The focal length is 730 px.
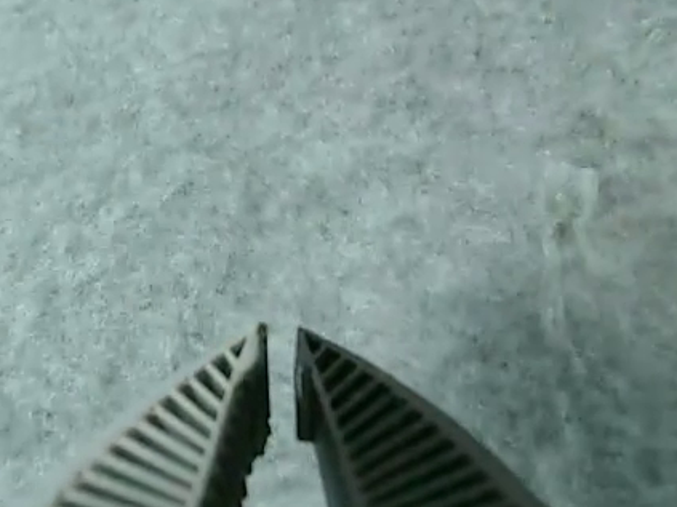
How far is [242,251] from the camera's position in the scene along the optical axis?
222 millimetres

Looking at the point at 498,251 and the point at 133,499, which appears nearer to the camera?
the point at 133,499

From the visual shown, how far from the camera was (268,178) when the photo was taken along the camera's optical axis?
9.11 inches

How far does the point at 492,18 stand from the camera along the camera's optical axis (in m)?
0.245

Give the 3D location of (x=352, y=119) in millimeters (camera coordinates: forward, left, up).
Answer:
(236, -5, 44)

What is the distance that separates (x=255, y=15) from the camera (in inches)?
10.14

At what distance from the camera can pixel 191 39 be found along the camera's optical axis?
0.257 metres

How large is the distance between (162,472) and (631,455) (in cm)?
13.9

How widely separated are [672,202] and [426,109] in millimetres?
78

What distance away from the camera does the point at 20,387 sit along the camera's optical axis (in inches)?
8.53

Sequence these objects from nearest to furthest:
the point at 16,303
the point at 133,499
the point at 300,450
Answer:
the point at 133,499
the point at 300,450
the point at 16,303

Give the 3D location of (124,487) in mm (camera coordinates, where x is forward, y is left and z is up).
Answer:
(86, 25, -27)

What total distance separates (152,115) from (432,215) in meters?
0.103

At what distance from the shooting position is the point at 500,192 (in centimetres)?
21.8

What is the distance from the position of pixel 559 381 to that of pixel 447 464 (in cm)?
11.3

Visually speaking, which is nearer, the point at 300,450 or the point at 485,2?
the point at 300,450

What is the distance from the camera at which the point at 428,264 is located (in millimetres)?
212

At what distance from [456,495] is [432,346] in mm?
116

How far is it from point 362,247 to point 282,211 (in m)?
0.028

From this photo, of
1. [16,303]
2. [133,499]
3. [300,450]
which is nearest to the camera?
[133,499]

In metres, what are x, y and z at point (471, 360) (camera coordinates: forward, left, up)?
(0.201, -0.036, -0.029)

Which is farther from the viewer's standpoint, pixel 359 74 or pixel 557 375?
pixel 359 74

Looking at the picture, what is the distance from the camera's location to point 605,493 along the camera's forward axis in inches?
7.30
